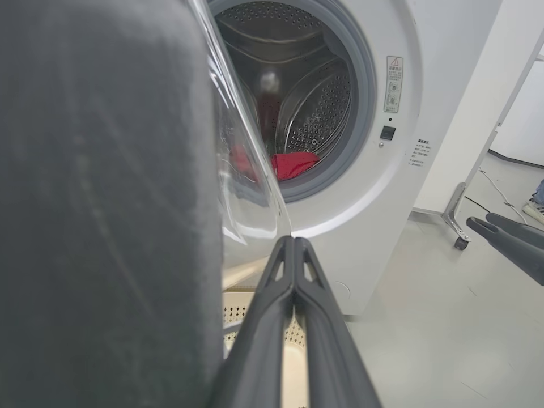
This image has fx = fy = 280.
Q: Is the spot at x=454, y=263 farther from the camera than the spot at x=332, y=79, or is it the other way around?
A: The spot at x=454, y=263
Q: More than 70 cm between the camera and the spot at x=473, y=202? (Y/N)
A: Y
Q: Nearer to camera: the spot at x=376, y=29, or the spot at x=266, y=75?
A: The spot at x=376, y=29
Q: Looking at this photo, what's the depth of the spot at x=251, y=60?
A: Around 63.9 cm
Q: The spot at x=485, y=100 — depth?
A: Around 89.9 cm
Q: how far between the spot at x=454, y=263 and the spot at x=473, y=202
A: Around 83.1 cm
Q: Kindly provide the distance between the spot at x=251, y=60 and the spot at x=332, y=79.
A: Around 19.8 cm
